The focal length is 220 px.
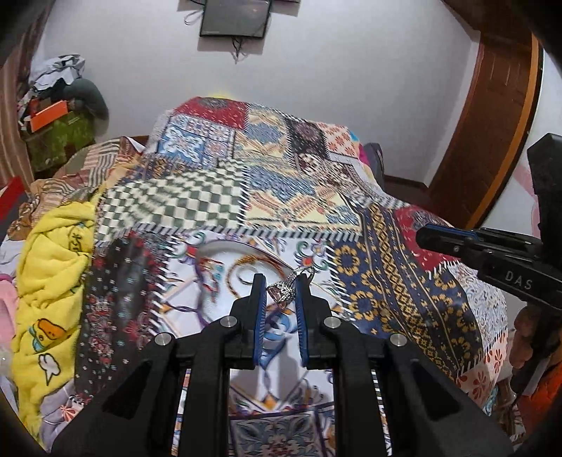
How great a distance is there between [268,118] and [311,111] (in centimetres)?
85.0

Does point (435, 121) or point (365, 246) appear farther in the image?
point (435, 121)

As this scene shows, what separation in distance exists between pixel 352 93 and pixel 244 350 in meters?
1.679

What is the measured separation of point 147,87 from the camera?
3.315 ft

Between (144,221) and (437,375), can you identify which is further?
(144,221)

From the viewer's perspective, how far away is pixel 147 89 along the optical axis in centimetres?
102.1

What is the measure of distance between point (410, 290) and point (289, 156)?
1.641 ft

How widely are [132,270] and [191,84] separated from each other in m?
1.387

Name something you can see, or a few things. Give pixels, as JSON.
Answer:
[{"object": "jeweled ring", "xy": [285, 291]}]

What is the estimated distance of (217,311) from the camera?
17.0 cm

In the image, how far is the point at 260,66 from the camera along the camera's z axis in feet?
3.611

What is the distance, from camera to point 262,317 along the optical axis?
0.279 feet

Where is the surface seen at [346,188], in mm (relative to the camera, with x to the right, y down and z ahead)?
(177, -104, 571)

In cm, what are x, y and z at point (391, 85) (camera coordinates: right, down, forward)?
(84.5, -108.8, 125.0)

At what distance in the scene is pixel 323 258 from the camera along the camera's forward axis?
0.903 ft

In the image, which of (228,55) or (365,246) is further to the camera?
(228,55)

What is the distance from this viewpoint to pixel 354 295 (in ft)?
0.782

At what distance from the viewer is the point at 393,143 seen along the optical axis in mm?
1631
